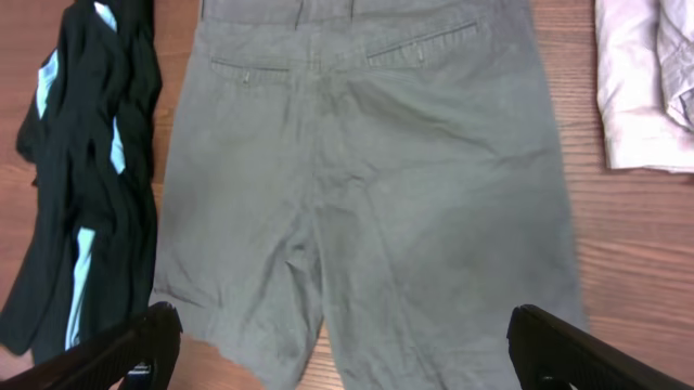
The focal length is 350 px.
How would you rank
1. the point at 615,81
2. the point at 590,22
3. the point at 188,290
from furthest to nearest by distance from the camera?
the point at 188,290
the point at 590,22
the point at 615,81

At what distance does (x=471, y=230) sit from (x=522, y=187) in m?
0.07

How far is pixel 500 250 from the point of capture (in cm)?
39.1

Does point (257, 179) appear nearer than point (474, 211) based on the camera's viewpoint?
No

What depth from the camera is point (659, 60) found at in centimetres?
31.7

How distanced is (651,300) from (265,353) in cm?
45.0

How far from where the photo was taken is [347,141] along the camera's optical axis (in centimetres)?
45.7

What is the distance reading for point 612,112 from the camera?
0.33m

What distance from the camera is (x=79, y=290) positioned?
1.952ft

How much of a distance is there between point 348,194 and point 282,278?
15.0 cm

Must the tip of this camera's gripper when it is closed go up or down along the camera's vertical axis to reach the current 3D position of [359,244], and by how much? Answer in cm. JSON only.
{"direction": "down", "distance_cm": 3.0}

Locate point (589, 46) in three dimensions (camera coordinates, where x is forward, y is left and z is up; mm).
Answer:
(364, -257, 155)

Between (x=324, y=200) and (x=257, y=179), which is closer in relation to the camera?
(x=324, y=200)

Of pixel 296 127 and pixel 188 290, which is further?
pixel 188 290

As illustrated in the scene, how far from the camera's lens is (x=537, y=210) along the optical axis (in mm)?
379

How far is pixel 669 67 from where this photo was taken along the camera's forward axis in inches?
12.05

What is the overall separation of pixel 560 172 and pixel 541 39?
14.7 centimetres

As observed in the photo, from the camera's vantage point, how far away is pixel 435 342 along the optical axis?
1.356 feet

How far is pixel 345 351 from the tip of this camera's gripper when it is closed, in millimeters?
391

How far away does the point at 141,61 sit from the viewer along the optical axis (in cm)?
56.4

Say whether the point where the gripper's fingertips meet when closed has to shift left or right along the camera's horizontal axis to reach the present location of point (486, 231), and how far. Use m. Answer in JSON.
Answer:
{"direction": "right", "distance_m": 0.161}

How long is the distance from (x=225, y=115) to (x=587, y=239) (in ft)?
1.60

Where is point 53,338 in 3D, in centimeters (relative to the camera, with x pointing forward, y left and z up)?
(61.8, 51.5, -25.8)

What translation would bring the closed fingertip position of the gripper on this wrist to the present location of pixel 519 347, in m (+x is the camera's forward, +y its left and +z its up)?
(-0.006, -0.045, -0.004)

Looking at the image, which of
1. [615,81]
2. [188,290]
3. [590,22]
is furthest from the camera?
[188,290]

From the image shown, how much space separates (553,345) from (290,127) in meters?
0.45

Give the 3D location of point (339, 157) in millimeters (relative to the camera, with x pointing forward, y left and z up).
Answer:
(460, 5, 47)
